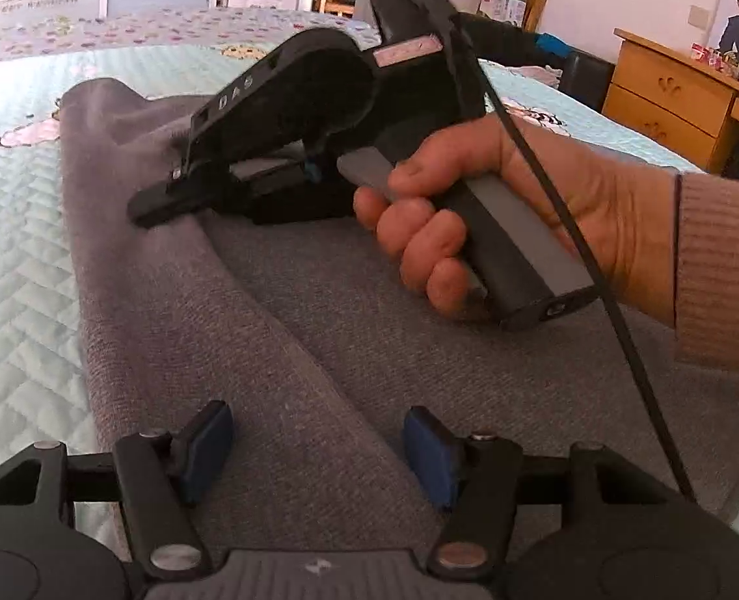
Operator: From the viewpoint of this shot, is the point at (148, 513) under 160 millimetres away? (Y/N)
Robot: Y
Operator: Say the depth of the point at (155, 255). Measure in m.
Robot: 0.186
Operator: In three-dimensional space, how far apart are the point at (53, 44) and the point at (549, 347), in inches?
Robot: 37.4
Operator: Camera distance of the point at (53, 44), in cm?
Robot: 66.9
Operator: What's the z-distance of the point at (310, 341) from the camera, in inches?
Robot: 6.6
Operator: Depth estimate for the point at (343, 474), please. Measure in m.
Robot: 0.122
